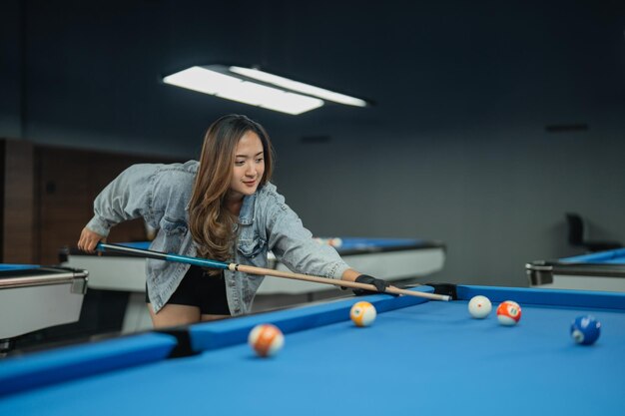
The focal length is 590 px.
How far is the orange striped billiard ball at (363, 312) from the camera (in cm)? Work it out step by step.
Opposite edges: (349, 314), (376, 314)
Actual size ~ 7.0 cm
Size in the image = 376 - 349 = 27 px
Depth = focal length * actual size / size in the image = 590 * 7.0 / 27 = 153.0 cm
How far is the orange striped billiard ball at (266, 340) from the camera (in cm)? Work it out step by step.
Opposite edges: (248, 340), (284, 340)
Actual size ~ 7.3 cm
Size in the image = 284 - 248 = 36 px
Depth = focal length * actual size / size in the image = 590 * 7.3 / 36 = 119.6 cm
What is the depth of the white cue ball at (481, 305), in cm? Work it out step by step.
Opposite edges: (467, 307), (492, 307)
Actual size ~ 6.8 cm
Size in the image = 492 - 467 = 25 px
Depth = focal length * actual size / size in the image = 590 * 6.8 / 25 = 160.5 cm
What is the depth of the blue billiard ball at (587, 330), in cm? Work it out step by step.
Opposite edges: (570, 330), (601, 330)
Actual size ~ 7.0 cm
Size in the image = 601 - 570 = 31 px
Depth = focal length * actual size / size in the image = 590 * 7.0 / 31 = 133.2 cm
